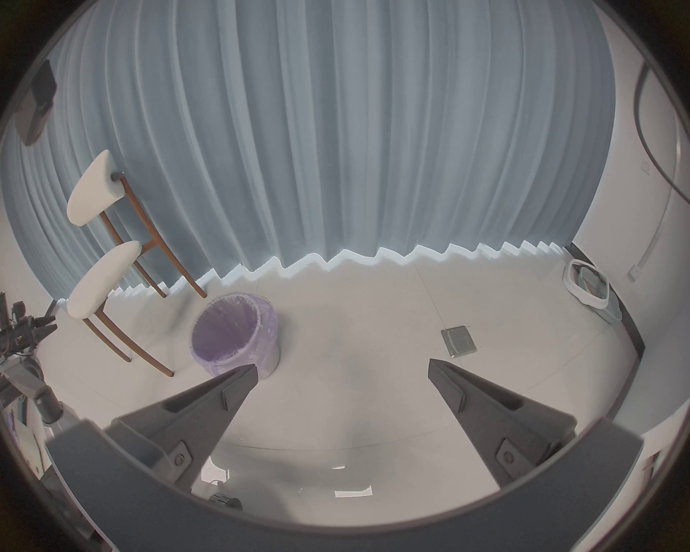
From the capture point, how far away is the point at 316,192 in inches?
26.92

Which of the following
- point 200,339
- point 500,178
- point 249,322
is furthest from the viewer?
point 500,178

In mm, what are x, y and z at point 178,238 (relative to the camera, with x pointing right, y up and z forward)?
(-824, 187, 726)

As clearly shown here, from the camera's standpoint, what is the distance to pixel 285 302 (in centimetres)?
79.9

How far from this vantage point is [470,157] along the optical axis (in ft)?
1.921

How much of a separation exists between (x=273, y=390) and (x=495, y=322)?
91.2 centimetres

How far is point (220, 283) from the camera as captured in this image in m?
0.908

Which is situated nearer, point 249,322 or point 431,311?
point 249,322

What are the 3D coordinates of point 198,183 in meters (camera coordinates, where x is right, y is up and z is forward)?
(-0.605, 0.386, 0.599)

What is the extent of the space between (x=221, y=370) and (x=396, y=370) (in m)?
0.522

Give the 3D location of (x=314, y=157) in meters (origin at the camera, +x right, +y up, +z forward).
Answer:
(-0.101, 0.414, 0.580)

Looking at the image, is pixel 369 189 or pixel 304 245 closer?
pixel 369 189

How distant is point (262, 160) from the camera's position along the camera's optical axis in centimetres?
55.9

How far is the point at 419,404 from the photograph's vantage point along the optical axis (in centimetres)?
48.0

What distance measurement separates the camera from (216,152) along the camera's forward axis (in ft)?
1.694

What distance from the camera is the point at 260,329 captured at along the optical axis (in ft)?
1.440

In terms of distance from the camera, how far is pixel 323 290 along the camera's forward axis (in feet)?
2.754

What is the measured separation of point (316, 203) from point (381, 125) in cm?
38.3

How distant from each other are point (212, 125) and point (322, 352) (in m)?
0.899

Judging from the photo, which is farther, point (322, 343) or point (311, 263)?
point (311, 263)

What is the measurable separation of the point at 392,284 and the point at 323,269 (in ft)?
1.153

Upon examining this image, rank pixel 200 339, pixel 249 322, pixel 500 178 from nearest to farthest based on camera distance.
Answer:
pixel 200 339 → pixel 249 322 → pixel 500 178

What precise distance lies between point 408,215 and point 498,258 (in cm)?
70.9
